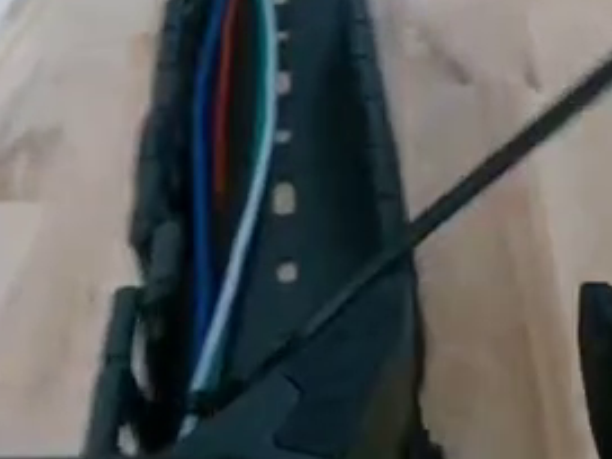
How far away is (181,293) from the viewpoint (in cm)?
16.9

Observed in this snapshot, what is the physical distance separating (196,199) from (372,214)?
44 mm

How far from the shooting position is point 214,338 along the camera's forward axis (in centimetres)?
15.8

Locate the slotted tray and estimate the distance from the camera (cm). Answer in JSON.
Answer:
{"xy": [349, 75], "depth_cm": 21.5}

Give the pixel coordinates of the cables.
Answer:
[264, 120]

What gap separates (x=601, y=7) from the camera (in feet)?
0.79

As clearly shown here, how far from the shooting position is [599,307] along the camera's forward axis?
9.2 cm

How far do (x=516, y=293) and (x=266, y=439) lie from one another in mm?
114

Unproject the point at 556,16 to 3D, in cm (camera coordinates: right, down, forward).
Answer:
(8.7, -7.4, 23.8)

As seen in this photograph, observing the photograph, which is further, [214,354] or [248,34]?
[248,34]

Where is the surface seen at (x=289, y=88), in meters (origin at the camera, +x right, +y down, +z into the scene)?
(-0.004, -0.041, 0.214)

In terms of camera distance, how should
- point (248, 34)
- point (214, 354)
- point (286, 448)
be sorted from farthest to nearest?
1. point (248, 34)
2. point (214, 354)
3. point (286, 448)

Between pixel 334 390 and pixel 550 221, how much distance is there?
0.404 ft

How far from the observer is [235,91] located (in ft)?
0.70

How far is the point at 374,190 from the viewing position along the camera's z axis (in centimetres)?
18.2

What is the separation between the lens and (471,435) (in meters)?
0.14

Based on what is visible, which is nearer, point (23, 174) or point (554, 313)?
point (554, 313)

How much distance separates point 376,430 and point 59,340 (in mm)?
107

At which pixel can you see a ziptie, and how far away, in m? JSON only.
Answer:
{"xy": [608, 75], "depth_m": 0.216}

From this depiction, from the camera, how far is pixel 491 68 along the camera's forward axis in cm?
22.1
